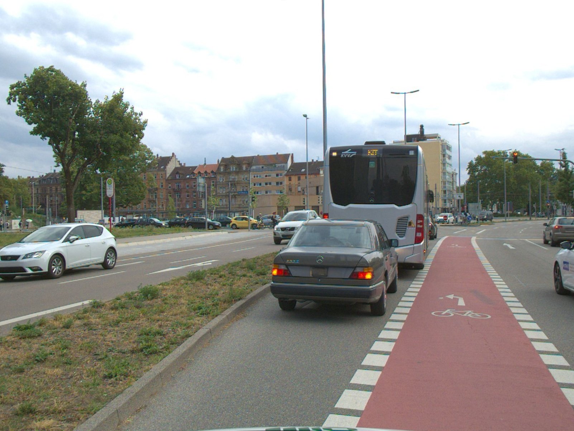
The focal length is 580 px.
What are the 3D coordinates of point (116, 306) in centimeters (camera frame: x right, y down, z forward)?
(-268, 135, 904)

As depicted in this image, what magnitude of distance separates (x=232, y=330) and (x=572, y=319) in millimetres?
5191

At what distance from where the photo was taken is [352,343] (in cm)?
710

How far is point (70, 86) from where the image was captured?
124 feet

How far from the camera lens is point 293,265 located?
8463 millimetres

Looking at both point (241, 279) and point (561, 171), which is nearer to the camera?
point (241, 279)

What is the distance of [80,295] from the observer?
11.7 metres

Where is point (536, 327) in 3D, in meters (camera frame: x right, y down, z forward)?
(3.52, 1.50, 8.20)

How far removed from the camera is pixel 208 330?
23.1 ft

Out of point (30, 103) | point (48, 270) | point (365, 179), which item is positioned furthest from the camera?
point (30, 103)

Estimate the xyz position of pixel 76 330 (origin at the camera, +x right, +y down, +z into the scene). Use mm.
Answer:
(-2599, 1355, 7137)

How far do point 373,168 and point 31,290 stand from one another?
8.48m

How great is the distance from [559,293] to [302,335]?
22.2 feet

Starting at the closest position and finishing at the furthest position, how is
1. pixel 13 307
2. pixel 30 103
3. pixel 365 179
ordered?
pixel 13 307
pixel 365 179
pixel 30 103

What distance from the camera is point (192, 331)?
6888mm

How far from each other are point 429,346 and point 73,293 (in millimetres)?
8022

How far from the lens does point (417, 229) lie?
14.1m

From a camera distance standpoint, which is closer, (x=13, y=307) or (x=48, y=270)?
(x=13, y=307)

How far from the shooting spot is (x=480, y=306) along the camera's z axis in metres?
10.0

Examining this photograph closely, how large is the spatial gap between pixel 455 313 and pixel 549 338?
1.96 meters

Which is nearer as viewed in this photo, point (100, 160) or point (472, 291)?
point (472, 291)

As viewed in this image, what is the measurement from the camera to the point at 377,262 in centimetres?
830

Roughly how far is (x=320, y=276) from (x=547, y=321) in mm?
3441
